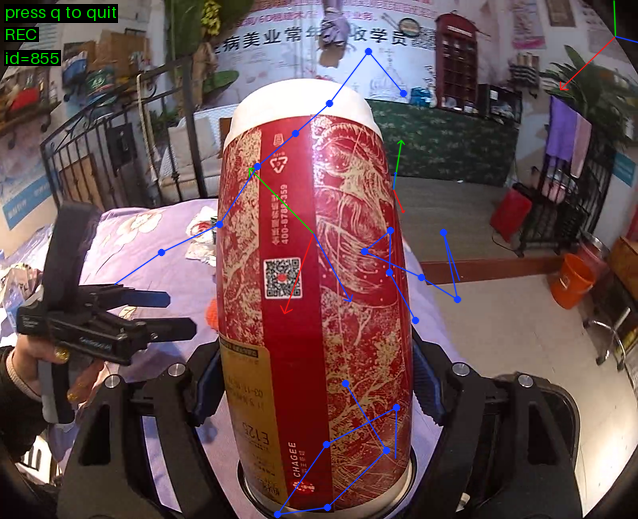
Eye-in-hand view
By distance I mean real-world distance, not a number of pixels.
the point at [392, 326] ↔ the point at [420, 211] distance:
171 cm
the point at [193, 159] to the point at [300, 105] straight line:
98 cm
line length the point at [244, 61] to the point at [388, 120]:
163 cm
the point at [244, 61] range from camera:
185 cm
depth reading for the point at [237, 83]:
200 cm
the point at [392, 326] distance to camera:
8 cm
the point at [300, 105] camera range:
8 cm
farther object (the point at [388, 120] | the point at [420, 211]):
The point at [388, 120]
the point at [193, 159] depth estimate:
84 cm
